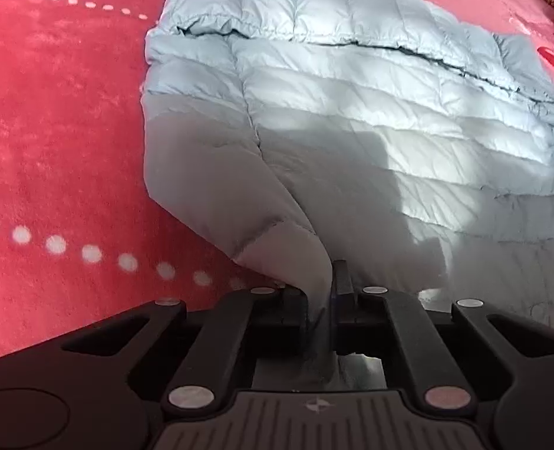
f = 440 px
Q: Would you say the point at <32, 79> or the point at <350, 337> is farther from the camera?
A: The point at <32, 79>, I'd say.
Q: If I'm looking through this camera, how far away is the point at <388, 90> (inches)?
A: 10.0 in.
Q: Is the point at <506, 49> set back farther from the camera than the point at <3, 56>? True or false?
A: True.
